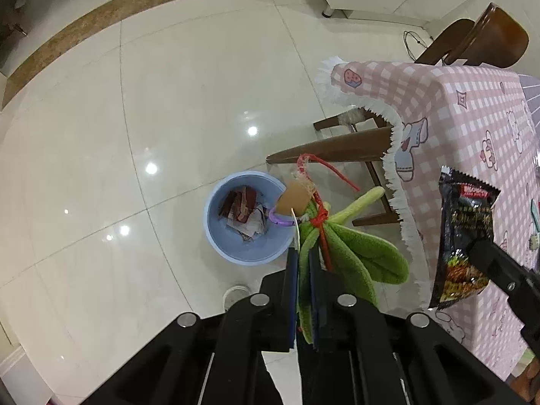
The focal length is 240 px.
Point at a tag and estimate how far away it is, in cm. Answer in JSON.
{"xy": [296, 199], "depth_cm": 13.9}
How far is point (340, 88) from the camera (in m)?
0.324
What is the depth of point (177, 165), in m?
0.753
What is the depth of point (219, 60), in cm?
80.5
